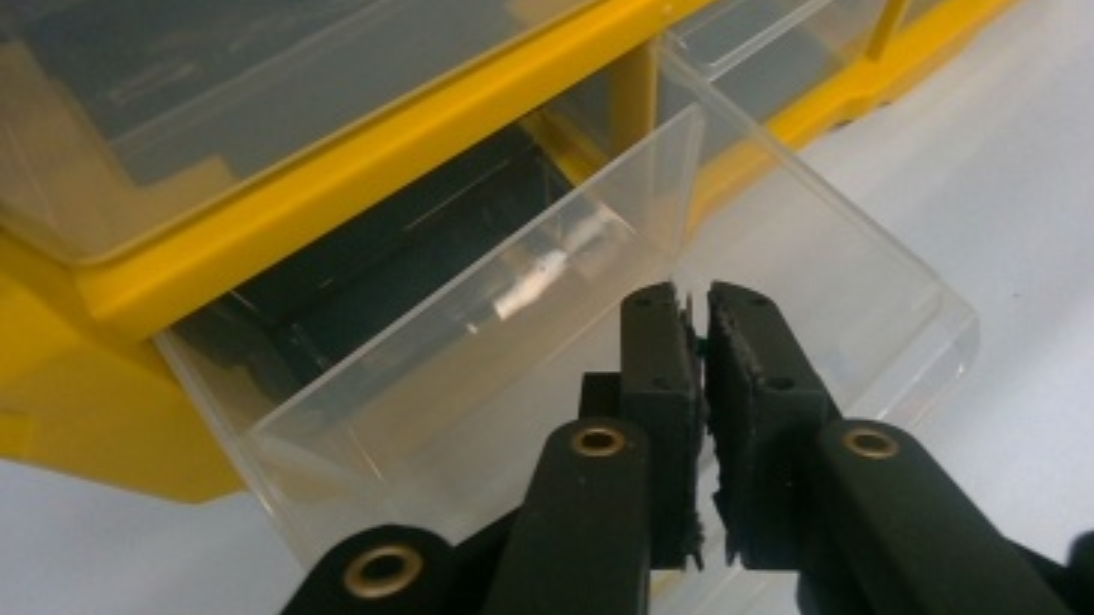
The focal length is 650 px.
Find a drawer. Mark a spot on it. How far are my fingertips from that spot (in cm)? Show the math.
Where the fingertips would meet: pixel (691, 340), depth: about 11.4 cm
Drawer: pixel (328, 460), depth: about 14.4 cm
Forward = object depth - fingertip depth = 14.4 - 11.4 = 3.0 cm
Right of the fingertips: about -7.8 cm
Down from the fingertips: about 2.9 cm
Total distance = sqrt(forward^2 + right^2 + down^2) = sqrt(3.0^2 + (-7.8)^2 + 2.9^2) = 8.8 cm
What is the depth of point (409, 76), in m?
0.12
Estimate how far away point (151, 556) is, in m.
0.20
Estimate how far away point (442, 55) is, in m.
0.12
